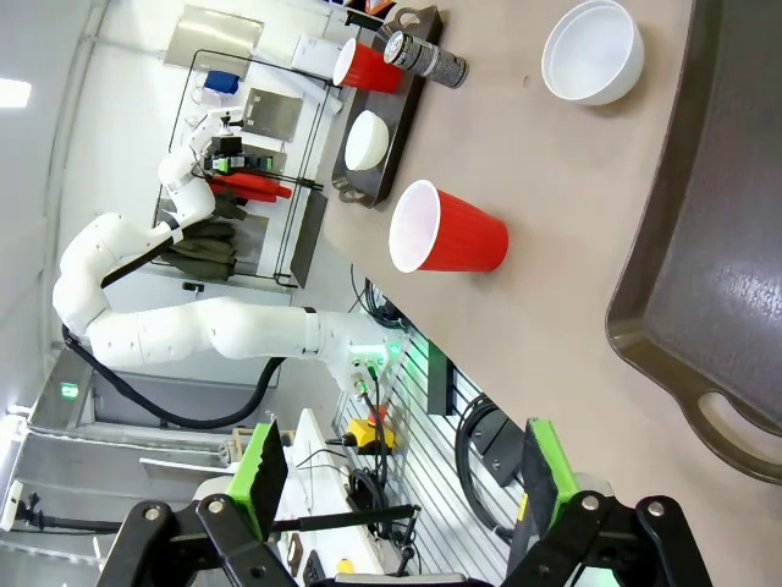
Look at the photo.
**Measure the width of the red cup near column 441, row 232 from the image. Tell me briefly.**
Maybe 8.0 centimetres.

**In terms of depth, which comes first from the camera: the black can or the bowl near column 593, row 54? Tell me briefly.**
Should be the bowl.

**How far does the red cup near column 441, row 232 lie from the point of view of this shot? Tell me briefly.**
It's about 41.8 centimetres away.

